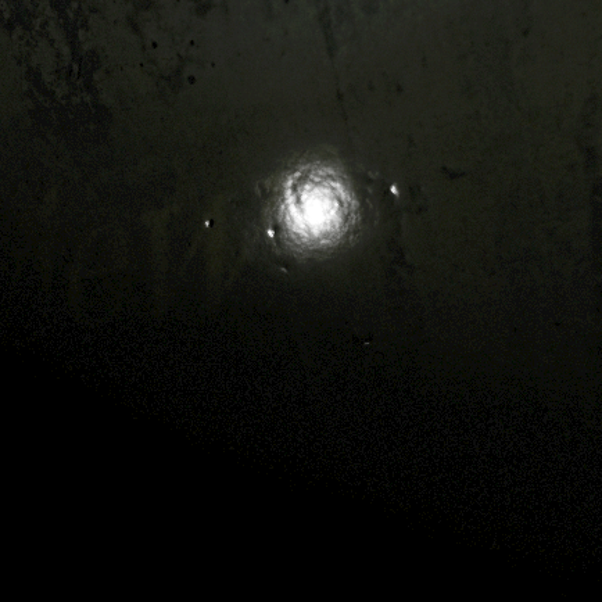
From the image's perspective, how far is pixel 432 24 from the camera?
57cm

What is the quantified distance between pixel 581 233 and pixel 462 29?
1.05 ft

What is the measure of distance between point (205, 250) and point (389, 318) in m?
0.37

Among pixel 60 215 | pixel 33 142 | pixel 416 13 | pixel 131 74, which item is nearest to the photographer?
pixel 416 13

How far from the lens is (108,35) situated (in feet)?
2.29

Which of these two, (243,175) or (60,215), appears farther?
(60,215)

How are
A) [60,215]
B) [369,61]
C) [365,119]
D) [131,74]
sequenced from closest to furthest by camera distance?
1. [369,61]
2. [365,119]
3. [131,74]
4. [60,215]

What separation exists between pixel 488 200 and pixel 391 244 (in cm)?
15

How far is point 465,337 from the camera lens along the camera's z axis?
0.80 metres

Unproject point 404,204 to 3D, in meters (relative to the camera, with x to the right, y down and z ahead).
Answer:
(0.16, -0.15, 0.71)

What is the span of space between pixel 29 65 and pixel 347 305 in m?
0.76

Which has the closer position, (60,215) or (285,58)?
(285,58)

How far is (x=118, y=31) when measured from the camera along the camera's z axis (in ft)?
2.26

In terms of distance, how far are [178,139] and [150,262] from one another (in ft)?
0.95

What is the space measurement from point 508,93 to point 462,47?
0.08m

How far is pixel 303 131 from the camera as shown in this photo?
691 millimetres

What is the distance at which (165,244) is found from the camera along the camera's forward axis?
0.90 meters

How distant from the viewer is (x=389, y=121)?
2.13 ft

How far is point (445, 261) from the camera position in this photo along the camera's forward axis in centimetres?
74

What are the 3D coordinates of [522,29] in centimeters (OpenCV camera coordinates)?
(26, -33, 55)

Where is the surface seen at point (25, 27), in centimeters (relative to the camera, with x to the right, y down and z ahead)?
(-50, -50, 73)

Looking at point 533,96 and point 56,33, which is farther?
point 56,33

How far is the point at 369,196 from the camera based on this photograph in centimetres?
72
